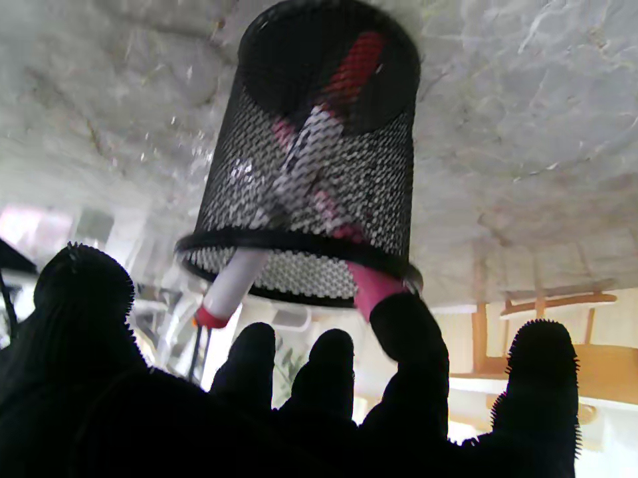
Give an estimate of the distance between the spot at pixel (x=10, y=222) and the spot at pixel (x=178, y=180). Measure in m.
About 0.368 metres, straight-line.

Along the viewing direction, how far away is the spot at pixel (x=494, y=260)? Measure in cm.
Estimated at 37.0 centimetres.

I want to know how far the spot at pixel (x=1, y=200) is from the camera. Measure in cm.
About 40.3 centimetres.

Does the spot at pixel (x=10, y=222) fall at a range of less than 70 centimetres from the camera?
Yes

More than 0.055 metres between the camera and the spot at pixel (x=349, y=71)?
Yes

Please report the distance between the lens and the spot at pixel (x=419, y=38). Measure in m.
0.141 metres from the camera.

